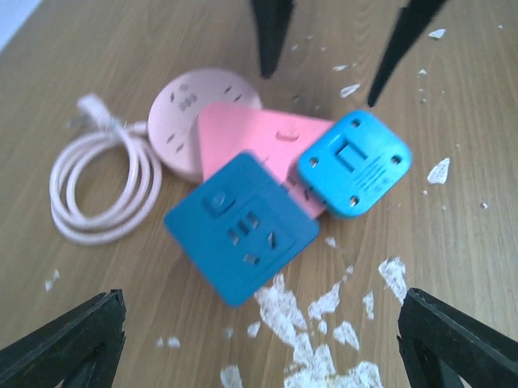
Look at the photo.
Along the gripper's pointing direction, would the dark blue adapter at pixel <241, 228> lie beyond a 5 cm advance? yep
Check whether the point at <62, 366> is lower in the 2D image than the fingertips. yep
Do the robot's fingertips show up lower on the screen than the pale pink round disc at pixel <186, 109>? yep
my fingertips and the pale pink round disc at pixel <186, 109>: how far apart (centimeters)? roughly 22.3 cm
